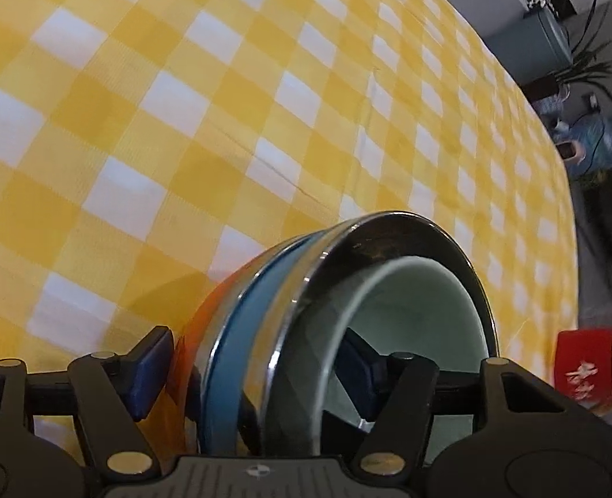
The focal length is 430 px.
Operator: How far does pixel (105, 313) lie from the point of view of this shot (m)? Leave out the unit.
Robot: 0.155
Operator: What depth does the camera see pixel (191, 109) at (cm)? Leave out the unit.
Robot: 19.6
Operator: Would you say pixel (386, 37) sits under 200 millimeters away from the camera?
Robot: Nope.
